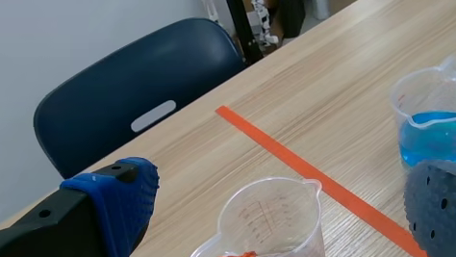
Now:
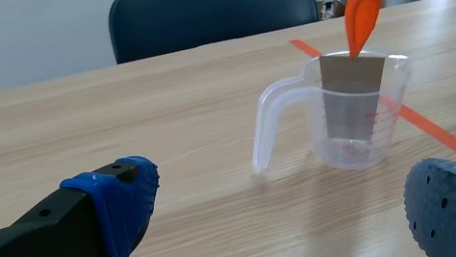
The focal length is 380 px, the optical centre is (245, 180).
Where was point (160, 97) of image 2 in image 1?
hidden
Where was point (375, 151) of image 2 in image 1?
out of view
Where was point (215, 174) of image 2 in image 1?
out of view
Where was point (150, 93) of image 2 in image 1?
hidden
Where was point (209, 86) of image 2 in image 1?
hidden
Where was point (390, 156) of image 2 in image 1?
out of view
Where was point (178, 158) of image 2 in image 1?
out of view
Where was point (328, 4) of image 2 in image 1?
out of view
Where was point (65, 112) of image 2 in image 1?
out of view
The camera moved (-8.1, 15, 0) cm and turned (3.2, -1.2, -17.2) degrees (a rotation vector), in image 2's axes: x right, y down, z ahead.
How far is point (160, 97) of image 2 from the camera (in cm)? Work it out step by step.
Same point in image 1: hidden, so can't triangulate
Depth: about 52.0 cm
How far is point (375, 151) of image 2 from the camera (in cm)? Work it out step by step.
Same point in image 1: out of view, so can't triangulate
Depth: about 34.1 cm
